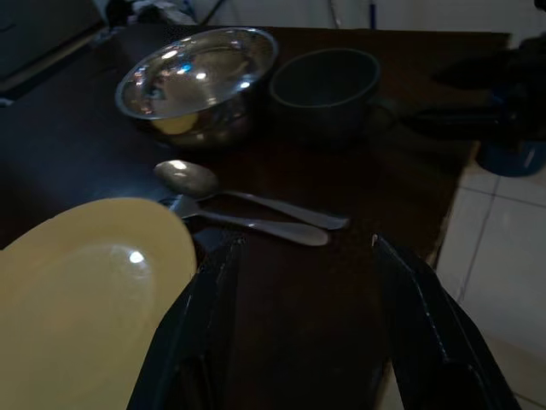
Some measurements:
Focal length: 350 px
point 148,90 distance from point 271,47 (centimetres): 14.4
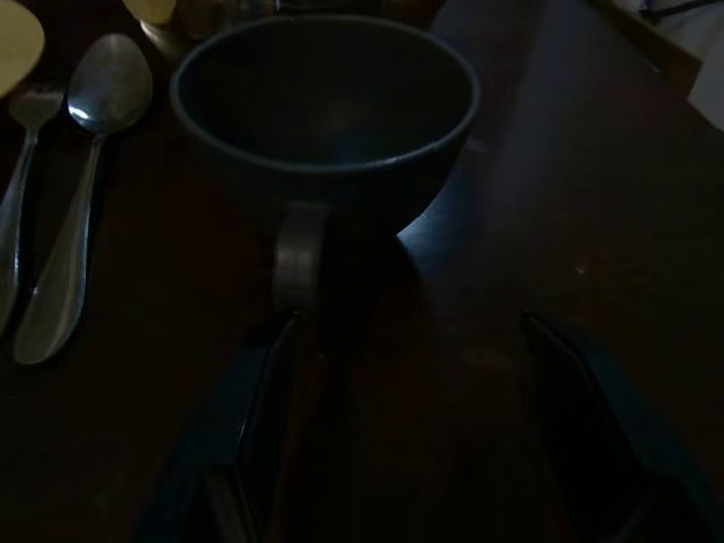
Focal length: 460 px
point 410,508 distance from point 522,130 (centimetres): 21.0
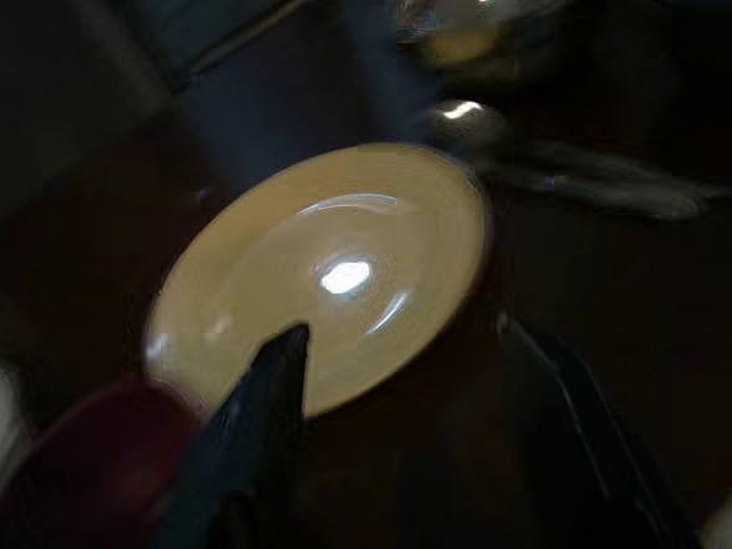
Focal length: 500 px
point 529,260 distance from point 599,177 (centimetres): 6.8
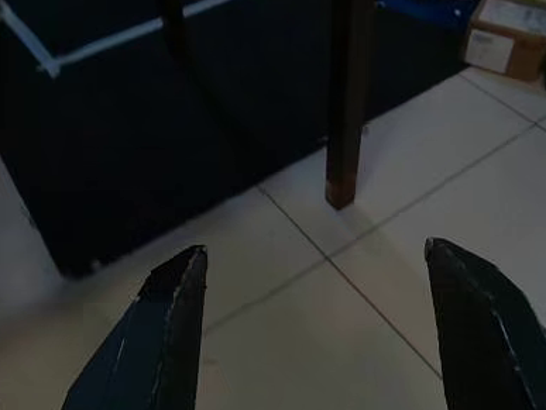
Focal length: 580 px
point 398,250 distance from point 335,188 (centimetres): 15.0
